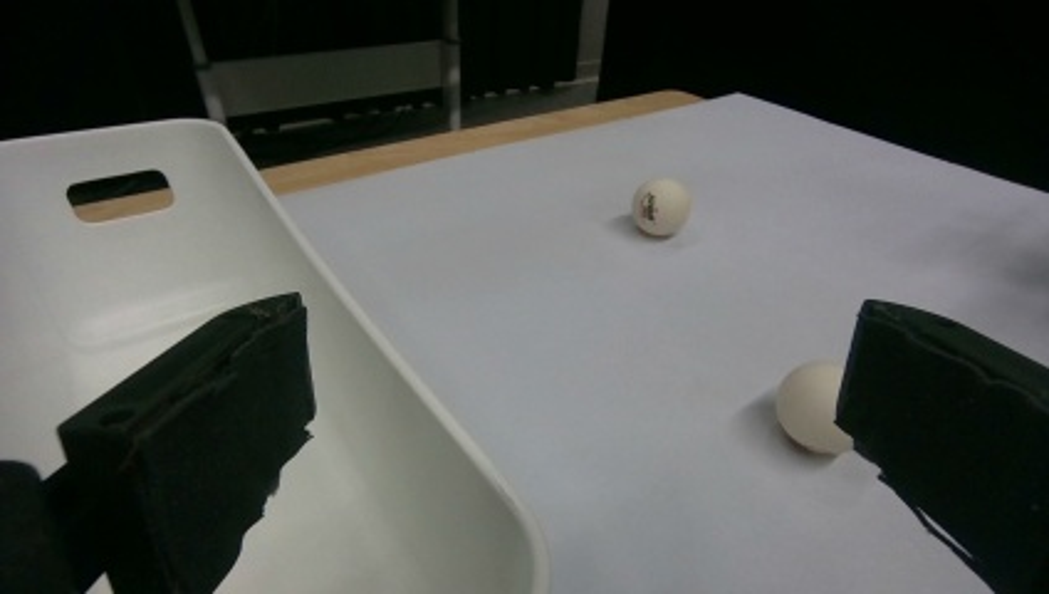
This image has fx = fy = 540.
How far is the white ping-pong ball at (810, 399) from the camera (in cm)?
22.3
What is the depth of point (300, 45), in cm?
167.6
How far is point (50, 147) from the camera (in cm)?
23.0
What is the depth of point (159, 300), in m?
0.28
